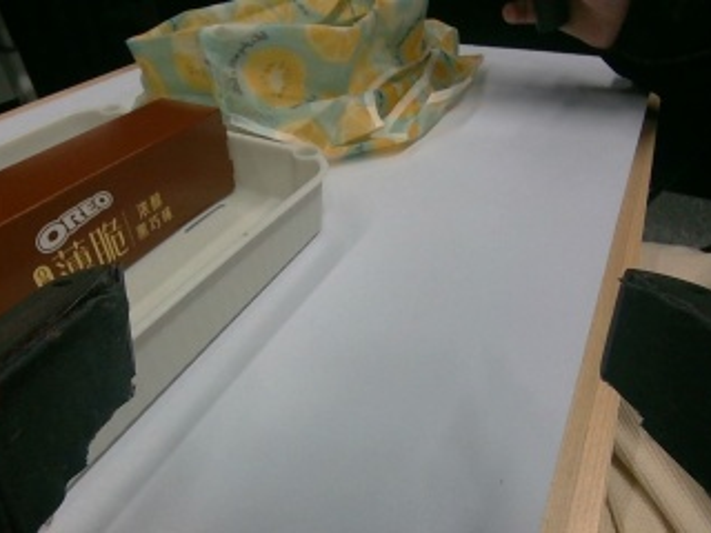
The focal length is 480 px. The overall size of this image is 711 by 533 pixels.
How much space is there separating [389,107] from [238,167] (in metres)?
0.147

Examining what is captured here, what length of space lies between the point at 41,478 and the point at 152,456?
0.400 feet

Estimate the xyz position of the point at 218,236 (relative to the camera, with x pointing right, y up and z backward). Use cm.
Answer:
(-7.9, 1.7, -27.2)

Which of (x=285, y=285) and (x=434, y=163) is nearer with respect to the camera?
(x=285, y=285)

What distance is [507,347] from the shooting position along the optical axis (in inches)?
8.38

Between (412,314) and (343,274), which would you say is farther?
(343,274)

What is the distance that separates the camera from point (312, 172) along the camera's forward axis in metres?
0.269

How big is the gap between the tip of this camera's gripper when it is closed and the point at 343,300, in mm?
121

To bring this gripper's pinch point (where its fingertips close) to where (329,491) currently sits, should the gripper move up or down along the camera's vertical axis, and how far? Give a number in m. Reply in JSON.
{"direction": "down", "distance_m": 0.068}

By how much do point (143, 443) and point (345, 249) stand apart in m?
0.140

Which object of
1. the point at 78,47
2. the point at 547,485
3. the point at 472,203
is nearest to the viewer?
the point at 547,485

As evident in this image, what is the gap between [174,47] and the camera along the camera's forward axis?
31.4 centimetres

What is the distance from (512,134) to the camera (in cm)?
38.0

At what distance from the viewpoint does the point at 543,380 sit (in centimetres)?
19.9

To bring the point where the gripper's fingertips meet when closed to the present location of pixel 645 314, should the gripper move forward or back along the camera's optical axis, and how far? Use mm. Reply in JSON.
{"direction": "back", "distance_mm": 30}

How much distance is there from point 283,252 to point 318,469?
0.111m

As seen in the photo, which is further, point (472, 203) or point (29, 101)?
point (29, 101)

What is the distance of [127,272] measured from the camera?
0.249 m

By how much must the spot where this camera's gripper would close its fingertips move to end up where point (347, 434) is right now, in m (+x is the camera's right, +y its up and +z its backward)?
(-0.005, -0.055, -0.065)

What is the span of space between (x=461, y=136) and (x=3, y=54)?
71.47 inches

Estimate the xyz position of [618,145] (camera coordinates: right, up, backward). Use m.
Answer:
(0.192, 0.089, -0.365)

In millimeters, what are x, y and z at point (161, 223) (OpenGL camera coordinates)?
(-108, 24, -260)

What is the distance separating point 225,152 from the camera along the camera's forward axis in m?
0.288

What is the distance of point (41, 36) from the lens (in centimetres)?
153.8

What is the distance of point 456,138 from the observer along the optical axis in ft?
1.233

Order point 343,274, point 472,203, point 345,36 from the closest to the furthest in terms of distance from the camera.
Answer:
point 343,274 < point 472,203 < point 345,36
